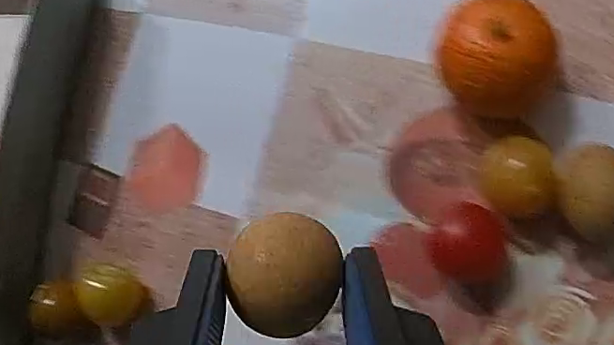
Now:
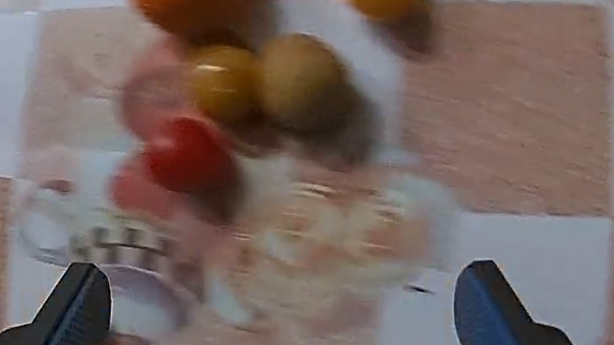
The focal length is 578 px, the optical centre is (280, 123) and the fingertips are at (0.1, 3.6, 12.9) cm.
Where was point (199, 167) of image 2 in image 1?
[489, 260]
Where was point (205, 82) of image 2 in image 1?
[511, 176]
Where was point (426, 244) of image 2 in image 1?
out of view
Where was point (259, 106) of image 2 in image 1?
[557, 210]
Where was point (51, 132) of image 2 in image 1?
[296, 178]
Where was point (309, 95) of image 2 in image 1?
[611, 210]
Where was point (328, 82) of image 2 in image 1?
out of view
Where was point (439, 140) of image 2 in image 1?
out of view
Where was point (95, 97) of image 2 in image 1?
[356, 152]
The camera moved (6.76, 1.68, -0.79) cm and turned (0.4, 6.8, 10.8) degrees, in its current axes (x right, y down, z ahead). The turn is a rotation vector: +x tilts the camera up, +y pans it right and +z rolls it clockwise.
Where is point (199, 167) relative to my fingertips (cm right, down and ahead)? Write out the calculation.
Match in image 1: (489, 260)
Lens distortion: large, but it mostly cancels out here
Corrected for the turn = (489, 260) rotated by (-0.4, -6.8, -10.8) degrees = (436, 225)
Shift in x = 436 - 199 = 237 px
Pixels from centre = 436 - 280 = 156 px
Depth = (focal length * move right - pixels from centre * move ahead) / shift = (578 * 6.76 - 156 * (-0.79)) / 237 = (3907.28 - (-123.24)) / 237 = 4030.52 / 237 = 17.0 cm
Right of the camera = (x - centre x) * depth / focal length = (199 - 280) * 17.0 / 578 = -2.4 cm
Down from the camera = (y - centre y) * depth / focal length = (167 - 123) * 17.0 / 578 = 1.3 cm
From the fingertips = (right, down, depth) - fingertips = (-2.4, 1.3, 17.0) - (0.1, 3.6, 12.9) = (-2.5, -2.3, 4.1) cm
Between the fingers? no
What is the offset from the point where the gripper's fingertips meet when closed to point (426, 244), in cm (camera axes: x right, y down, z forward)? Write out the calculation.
Match in image 1: out of view, so can't triangulate
Depth by eye ≈ 15.5 cm
Right of the camera ≈ 4.1 cm
Down from the camera ≈ 3.4 cm
From the fingertips = (right, down, depth) - fingertips = (4.1, 3.4, 15.5) - (0.1, 3.6, 12.9) = (4.0, -0.2, 2.6) cm
Between the fingers? no
